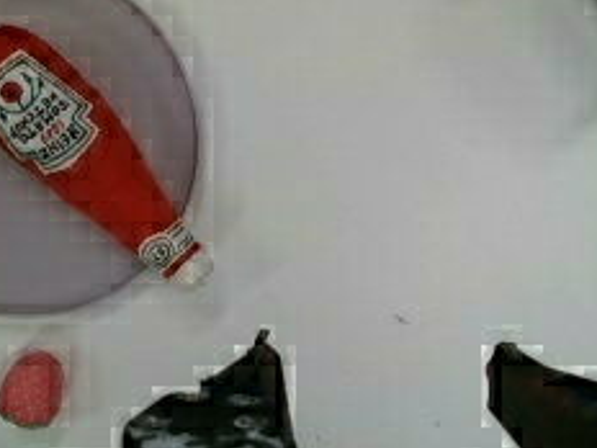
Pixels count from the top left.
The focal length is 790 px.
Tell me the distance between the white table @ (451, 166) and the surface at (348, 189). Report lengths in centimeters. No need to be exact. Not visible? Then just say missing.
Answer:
7 centimeters
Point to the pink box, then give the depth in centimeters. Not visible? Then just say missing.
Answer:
missing
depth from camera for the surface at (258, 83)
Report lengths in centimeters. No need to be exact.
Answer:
54 centimeters
